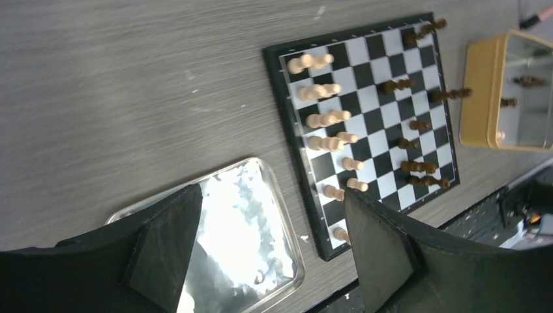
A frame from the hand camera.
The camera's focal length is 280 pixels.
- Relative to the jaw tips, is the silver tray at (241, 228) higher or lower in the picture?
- lower
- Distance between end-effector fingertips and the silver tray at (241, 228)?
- 201 mm
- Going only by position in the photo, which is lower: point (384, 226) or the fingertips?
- point (384, 226)
